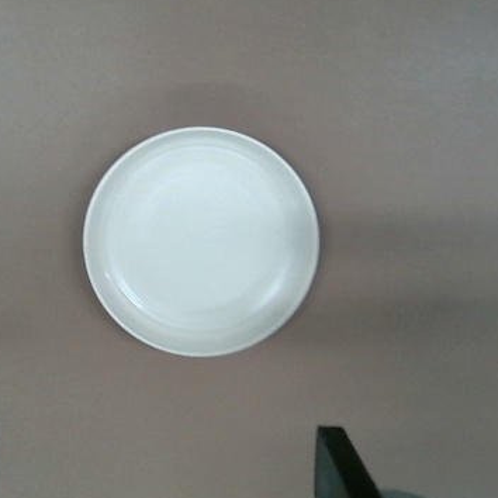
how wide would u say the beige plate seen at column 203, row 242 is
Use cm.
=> 20.0 centimetres
